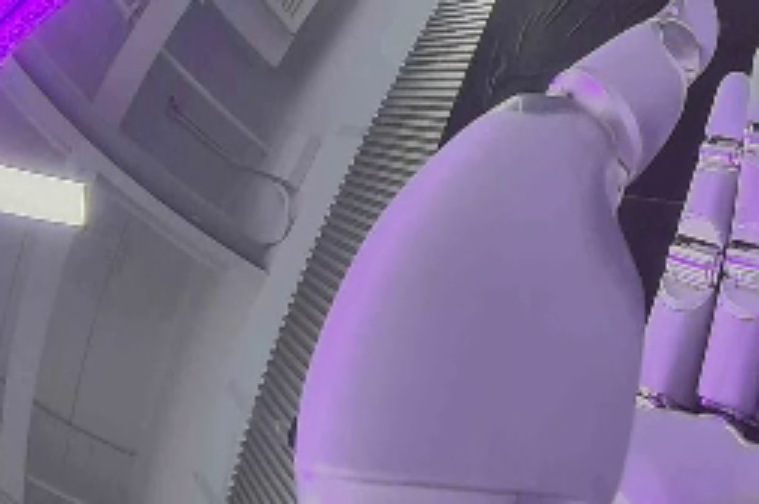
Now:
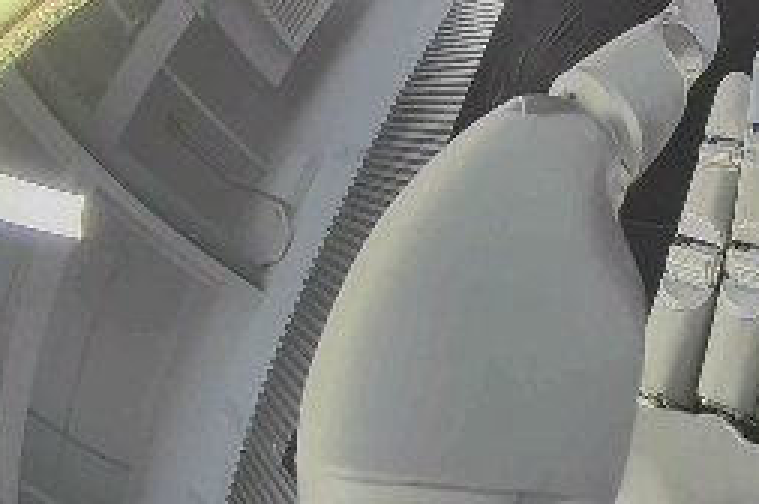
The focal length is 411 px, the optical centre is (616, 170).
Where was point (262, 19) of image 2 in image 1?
[260, 0]
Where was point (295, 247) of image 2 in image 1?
[297, 226]
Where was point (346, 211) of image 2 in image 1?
[347, 189]
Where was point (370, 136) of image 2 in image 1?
[370, 114]
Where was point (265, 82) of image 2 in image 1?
[264, 63]
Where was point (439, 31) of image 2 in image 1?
[439, 7]
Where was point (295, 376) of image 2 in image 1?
[299, 355]
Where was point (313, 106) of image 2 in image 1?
[313, 85]
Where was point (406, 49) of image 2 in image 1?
[406, 26]
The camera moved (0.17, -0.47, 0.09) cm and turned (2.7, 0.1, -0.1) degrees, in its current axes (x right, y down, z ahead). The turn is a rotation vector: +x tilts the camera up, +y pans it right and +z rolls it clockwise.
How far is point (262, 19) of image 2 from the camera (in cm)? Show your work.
In image 1: (260, 0)
Lens distortion: too large to triangulate
Depth by eye ≈ 180.0 cm
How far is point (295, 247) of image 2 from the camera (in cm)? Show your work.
In image 1: (297, 226)
Lens distortion: too large to triangulate
Depth by eye ≈ 168.9 cm
